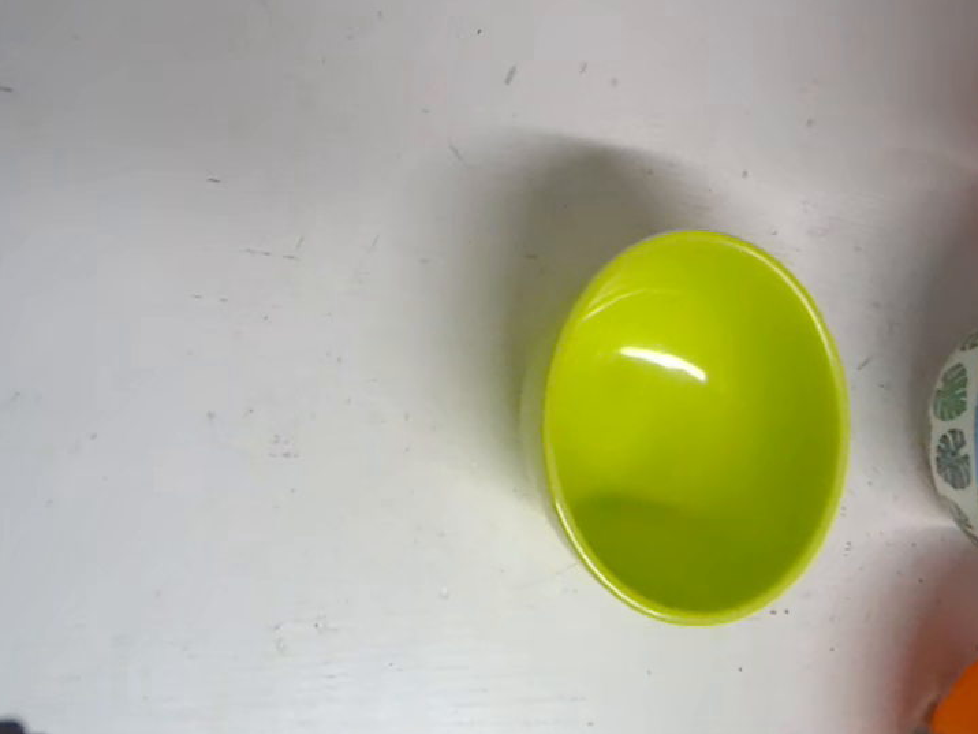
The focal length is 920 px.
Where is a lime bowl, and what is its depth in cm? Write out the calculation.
Position in the image: (691, 428)
Edges: (538, 429), (848, 429)
Span in pixels = 848 - 538 = 310 px
Actual span: about 10.1 cm
Distance from the camera = focal length * actual span / span in pixels = 920 * 10.1 / 310 = 30.0 cm
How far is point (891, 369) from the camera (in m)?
0.386
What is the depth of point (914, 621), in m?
0.377
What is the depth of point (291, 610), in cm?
28.5
